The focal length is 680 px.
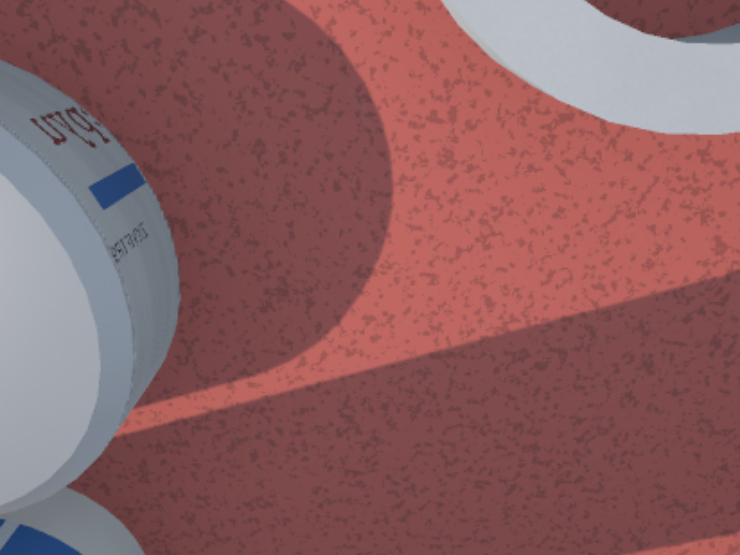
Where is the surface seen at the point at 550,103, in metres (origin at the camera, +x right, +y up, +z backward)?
(0.035, 0.033, -0.131)

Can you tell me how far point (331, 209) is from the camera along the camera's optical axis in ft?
0.461

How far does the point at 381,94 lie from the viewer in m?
0.132

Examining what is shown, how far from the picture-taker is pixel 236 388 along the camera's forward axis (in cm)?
15.6

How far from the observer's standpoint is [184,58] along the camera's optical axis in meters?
0.132

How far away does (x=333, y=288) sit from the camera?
0.147 m

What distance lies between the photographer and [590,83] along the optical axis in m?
0.107

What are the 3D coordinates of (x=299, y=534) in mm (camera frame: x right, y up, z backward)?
(-18, -65, -171)

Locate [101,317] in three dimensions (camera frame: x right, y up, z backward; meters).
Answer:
(-0.044, -0.007, -0.113)

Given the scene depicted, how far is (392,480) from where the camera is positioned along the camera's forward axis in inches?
6.44

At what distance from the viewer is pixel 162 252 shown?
0.134m

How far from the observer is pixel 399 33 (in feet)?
0.421
